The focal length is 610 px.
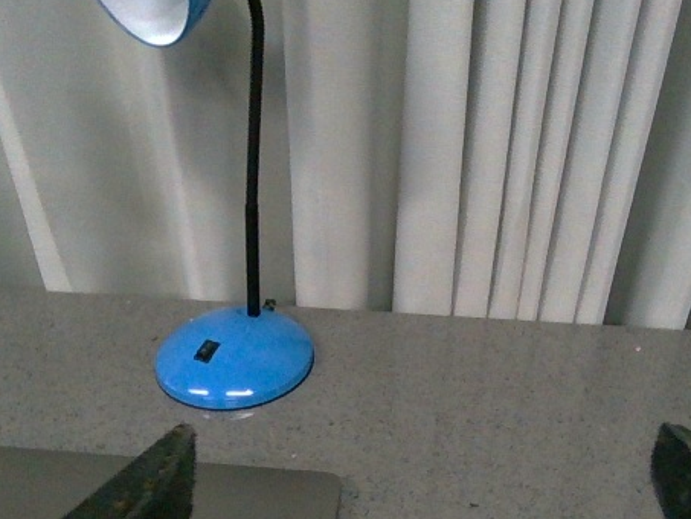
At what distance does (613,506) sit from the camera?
0.40 meters

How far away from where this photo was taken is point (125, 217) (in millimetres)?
665

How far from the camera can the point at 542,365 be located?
542 mm

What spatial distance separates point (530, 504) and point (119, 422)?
31.8 centimetres

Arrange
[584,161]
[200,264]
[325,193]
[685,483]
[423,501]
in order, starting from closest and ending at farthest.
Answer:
[685,483], [423,501], [584,161], [325,193], [200,264]

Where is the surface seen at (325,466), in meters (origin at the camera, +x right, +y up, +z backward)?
(-0.015, -0.151, -0.434)

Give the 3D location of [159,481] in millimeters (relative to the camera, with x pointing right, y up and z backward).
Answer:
(-25, -30, -80)

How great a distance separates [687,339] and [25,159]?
657 mm

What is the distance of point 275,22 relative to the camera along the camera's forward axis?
0.54m

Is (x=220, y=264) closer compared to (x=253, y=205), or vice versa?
(x=253, y=205)

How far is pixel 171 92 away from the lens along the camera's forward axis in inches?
21.48

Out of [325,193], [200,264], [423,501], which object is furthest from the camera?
[200,264]

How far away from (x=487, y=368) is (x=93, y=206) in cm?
42.8

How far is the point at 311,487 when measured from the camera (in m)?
0.41

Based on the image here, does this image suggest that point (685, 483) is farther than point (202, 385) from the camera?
No

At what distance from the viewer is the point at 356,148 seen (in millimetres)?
556

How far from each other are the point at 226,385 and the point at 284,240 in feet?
0.60

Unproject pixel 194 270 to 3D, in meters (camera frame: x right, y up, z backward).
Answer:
(-0.156, -0.013, -0.636)

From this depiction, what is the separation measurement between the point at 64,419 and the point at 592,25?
51.4cm

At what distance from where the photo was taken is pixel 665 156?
547 mm

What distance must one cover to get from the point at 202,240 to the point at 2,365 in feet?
0.70

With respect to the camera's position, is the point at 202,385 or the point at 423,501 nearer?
the point at 423,501

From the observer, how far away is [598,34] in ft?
1.55
